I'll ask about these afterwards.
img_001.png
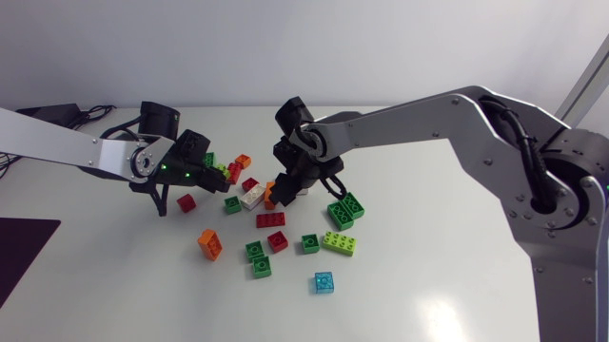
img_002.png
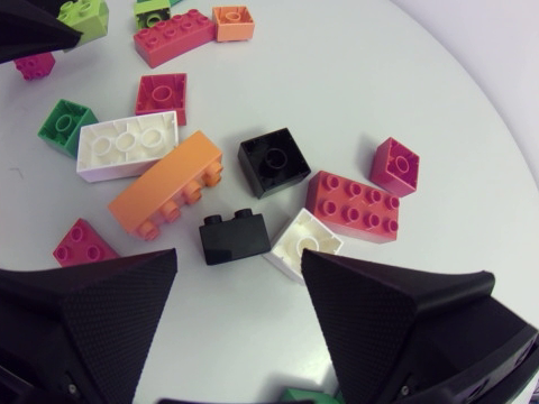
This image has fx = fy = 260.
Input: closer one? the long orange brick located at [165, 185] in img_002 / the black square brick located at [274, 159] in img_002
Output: the long orange brick
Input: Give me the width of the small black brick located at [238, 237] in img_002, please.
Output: 2.0 cm
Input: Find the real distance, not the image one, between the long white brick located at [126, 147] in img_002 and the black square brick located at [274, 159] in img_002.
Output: 8.8 cm
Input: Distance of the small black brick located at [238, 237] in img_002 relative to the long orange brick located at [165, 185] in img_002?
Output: 4.4 cm
